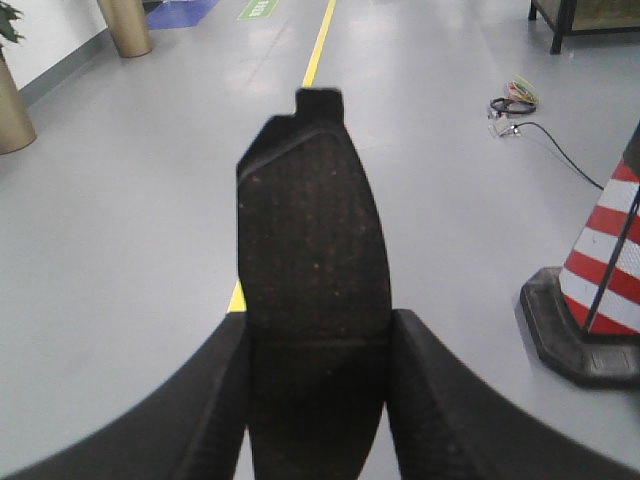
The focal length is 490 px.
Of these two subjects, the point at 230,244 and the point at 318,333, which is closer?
the point at 318,333

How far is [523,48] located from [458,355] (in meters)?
2.228

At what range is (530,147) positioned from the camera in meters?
2.047

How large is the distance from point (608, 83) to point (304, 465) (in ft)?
9.101

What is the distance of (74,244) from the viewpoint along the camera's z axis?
6.111 feet

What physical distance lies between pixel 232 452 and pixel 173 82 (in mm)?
3210

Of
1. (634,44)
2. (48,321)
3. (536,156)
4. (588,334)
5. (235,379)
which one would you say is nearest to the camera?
(235,379)

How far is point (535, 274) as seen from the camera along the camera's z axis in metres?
1.433

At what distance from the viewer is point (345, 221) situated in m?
0.126

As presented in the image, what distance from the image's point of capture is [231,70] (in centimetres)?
309.7

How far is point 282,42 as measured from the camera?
3405 millimetres

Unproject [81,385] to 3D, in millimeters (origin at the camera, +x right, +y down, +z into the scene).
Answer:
(-644, 438, 1352)

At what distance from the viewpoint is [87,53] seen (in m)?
3.539

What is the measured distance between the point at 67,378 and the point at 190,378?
149.7 centimetres

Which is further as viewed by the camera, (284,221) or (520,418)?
(284,221)

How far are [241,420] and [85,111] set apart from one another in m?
3.138

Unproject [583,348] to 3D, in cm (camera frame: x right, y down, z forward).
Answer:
(64.2, 30.2, 121.0)

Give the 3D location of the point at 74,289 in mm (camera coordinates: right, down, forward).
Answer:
(-816, 218, 1662)

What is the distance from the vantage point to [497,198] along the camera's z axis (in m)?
1.805

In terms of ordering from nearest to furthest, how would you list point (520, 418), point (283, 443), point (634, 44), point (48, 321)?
1. point (520, 418)
2. point (283, 443)
3. point (48, 321)
4. point (634, 44)

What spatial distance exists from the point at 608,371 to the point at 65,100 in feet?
10.191

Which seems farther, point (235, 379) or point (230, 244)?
point (230, 244)

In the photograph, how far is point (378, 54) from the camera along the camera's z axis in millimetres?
3036
